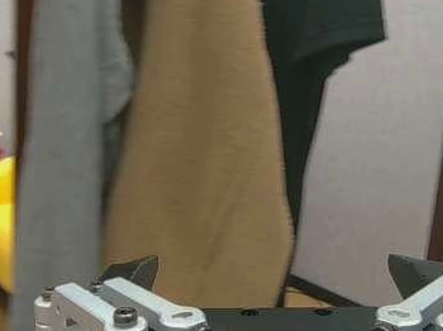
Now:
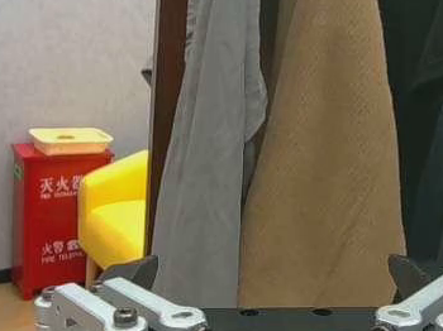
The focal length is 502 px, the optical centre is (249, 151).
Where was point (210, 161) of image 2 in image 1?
[62, 145]
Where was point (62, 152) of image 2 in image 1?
out of view
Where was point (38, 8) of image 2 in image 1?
out of view
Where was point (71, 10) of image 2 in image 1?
out of view
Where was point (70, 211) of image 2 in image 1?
out of view
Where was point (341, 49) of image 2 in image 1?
[209, 14]
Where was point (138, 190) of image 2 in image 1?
hidden
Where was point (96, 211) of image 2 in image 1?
out of view
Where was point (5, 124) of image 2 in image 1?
out of view
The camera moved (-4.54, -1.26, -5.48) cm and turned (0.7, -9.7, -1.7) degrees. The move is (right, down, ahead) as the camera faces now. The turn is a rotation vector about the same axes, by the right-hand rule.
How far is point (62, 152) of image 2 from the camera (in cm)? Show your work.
Same point in image 1: out of view, so can't triangulate
Depth by eye ≈ 201.6 cm
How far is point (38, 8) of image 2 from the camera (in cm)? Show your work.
Same point in image 1: out of view, so can't triangulate
Depth by eye ≈ 198.7 cm
